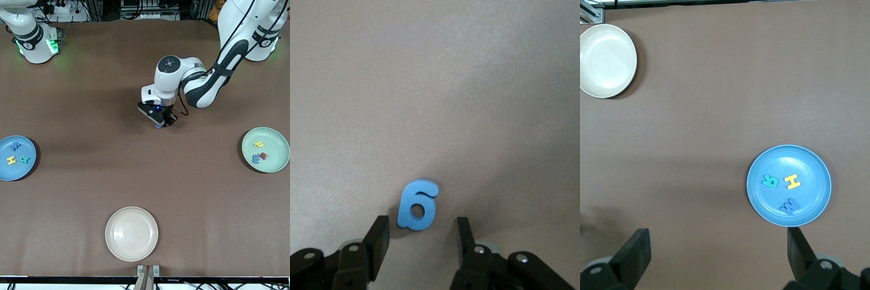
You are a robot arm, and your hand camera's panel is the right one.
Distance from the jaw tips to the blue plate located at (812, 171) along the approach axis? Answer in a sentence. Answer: The approach-axis offset between the TCP and the blue plate located at (812, 171) is 39.1 cm.
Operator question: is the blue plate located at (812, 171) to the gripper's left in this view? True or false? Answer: false
